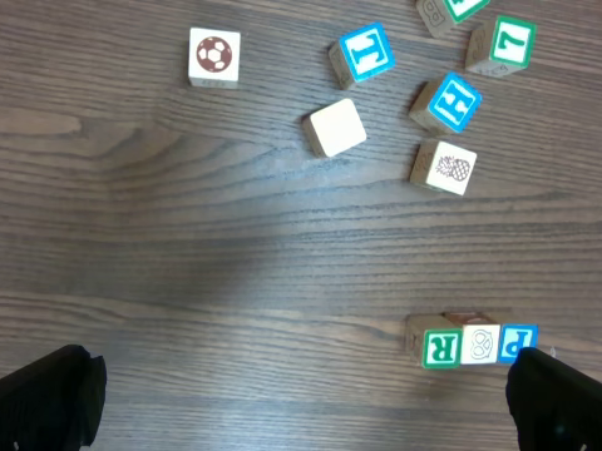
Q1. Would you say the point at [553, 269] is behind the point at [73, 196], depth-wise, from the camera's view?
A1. Yes

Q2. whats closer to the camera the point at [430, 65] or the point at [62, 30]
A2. The point at [62, 30]

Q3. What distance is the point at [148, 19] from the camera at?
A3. 0.267 m

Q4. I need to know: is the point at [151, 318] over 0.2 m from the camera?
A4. Yes

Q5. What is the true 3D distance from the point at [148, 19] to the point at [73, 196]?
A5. 0.129 m

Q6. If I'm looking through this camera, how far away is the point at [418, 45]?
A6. 0.299 m

